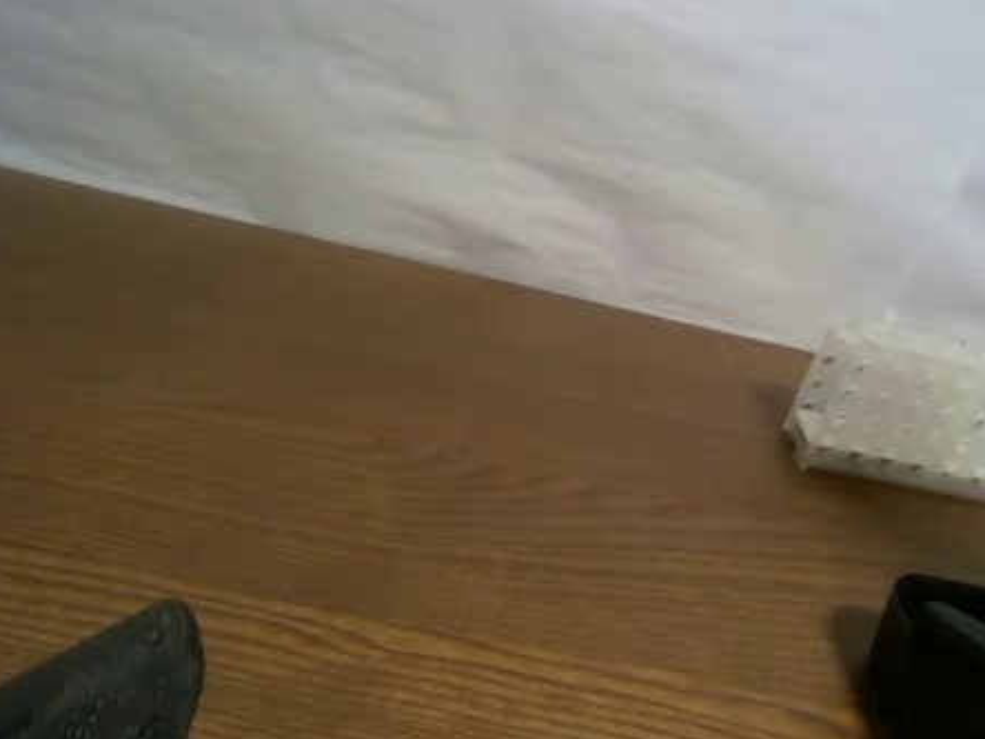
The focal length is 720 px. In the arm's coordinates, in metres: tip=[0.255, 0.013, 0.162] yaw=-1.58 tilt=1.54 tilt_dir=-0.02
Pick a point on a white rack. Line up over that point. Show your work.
White rack: pixel (941, 413)
Where the gripper would land: below the image
Offset right in the image ≈ 0.265 m
Offset up in the image ≈ 0.346 m
Image right, in the arm's axes = (cos(yaw), sin(yaw)) = (cos(-1.58), sin(-1.58)) = (-0.009, -1.000)
Image up, in the arm's axes = (-sin(yaw), cos(yaw)) = (1.000, -0.009)
Move = offset right × image right + offset up × image up = 0.265 × (-0.009, -1.000) + 0.346 × (1.000, -0.009) = (0.344, -0.268) m
Goal = tip + move = (0.255, 0.013) + (0.344, -0.268) = (0.599, -0.255) m
Length of the move = √(0.344² + (-0.268)²) = 0.436 m
Already lined up (within 0.02 m)? 0.436 ≥ 0.02, so no
